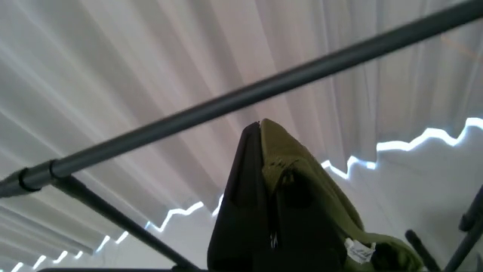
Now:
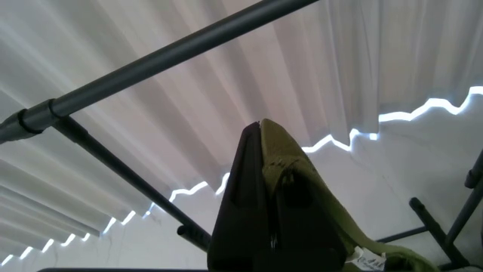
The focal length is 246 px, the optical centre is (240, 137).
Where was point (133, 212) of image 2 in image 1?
[126, 232]
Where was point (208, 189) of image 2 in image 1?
[204, 209]
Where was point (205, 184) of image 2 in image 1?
[201, 205]
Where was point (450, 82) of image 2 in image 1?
[448, 113]
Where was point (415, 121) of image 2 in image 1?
[413, 151]
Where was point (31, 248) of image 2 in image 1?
[22, 264]
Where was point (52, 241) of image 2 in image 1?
[44, 258]
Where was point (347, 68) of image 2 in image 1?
[346, 99]
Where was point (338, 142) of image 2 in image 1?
[336, 168]
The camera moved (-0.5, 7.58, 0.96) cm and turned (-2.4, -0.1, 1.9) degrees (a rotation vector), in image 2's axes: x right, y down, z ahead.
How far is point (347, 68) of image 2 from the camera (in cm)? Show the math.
In image 1: (346, 99)
Lens distortion: small
Corrected for the turn = (346, 99) rotated by (2.4, 0.1, -1.9) degrees = (346, 85)
Parallax in y = 85 − 68 = 17 px
Pixels from centre = 85 − 137 = -52 px
Depth = (focal length × move down − pixels from centre × move ahead) ÷ parallax = (246 × 7.58 − (-52) × 0.96) ÷ 17 = (1864.68 − (-49.92)) ÷ 17 = 1914.6 ÷ 17 = 112.6 cm
